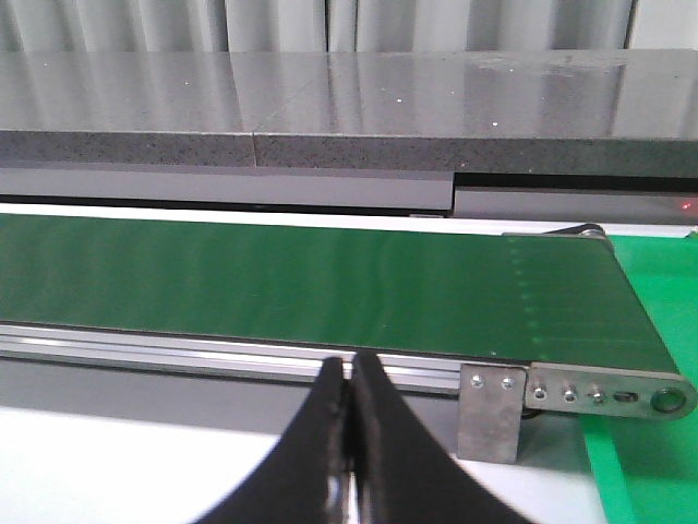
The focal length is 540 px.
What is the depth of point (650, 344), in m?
0.30
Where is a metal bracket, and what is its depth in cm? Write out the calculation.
Location: (491, 404)
Edges: (459, 411), (520, 415)
Apparent span = √((520 − 459)² + (415 − 411)²) = 61 px
True span ≈ 3.3 cm
Depth = focal length × true span ÷ apparent span = 540 × 3.3 ÷ 61 = 29.2 cm
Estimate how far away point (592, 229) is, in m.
0.42
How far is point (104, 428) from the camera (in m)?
0.35
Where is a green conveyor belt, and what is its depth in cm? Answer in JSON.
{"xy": [644, 461], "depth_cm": 31.1}
